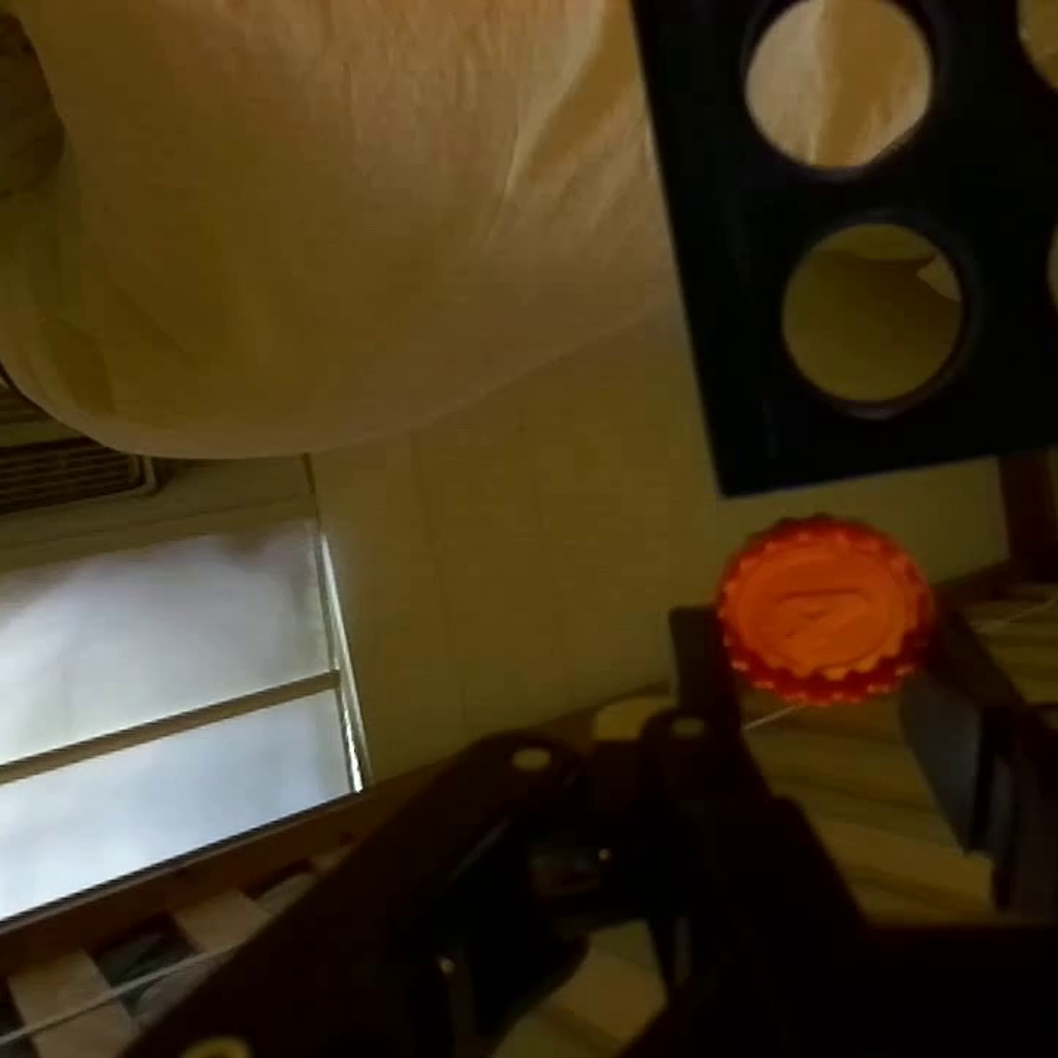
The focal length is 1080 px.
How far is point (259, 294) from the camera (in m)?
0.43
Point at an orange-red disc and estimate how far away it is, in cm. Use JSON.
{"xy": [828, 600], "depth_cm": 15.0}
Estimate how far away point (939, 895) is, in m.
0.86
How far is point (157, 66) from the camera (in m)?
0.36
